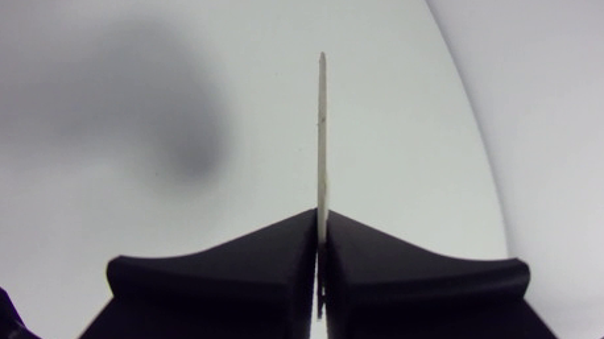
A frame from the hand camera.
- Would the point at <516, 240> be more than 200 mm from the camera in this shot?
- yes
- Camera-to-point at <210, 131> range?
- 212 mm
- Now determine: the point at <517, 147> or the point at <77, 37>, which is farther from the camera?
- the point at <517, 147>
